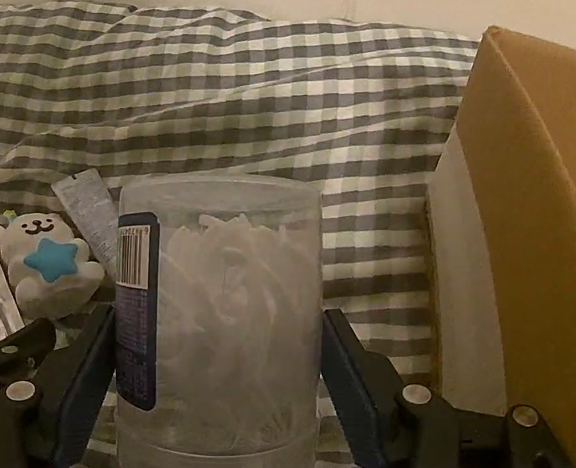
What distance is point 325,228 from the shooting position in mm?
208

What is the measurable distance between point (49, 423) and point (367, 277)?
157mm

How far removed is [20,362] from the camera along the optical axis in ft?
0.402

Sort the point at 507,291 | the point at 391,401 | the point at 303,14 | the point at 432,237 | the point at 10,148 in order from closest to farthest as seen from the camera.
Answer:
the point at 391,401 < the point at 507,291 < the point at 432,237 < the point at 10,148 < the point at 303,14

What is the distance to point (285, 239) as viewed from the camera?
9.7 centimetres

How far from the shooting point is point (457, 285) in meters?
0.140

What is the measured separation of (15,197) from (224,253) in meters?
0.194

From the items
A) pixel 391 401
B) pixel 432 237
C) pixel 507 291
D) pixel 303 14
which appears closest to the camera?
pixel 391 401

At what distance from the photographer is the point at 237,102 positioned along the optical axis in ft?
0.759

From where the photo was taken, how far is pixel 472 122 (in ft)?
0.437

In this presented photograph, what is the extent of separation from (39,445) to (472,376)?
120 millimetres

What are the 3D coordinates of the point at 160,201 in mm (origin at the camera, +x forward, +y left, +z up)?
(90, 29, 7)

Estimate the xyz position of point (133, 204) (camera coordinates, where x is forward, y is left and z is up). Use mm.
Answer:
(93, 38, 7)

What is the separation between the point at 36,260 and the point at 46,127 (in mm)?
112

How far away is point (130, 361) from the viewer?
92 mm

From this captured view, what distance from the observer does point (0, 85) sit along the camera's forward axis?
214mm

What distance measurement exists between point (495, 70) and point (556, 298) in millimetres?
77

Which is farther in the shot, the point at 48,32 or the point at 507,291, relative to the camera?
the point at 48,32

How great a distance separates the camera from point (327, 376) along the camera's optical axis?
0.106 m

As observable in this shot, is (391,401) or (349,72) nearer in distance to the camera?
(391,401)

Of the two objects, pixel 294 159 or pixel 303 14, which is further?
pixel 303 14

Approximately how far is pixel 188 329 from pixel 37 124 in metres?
0.219

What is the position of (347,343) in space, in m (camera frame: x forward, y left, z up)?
(0.101, -0.016, -0.028)
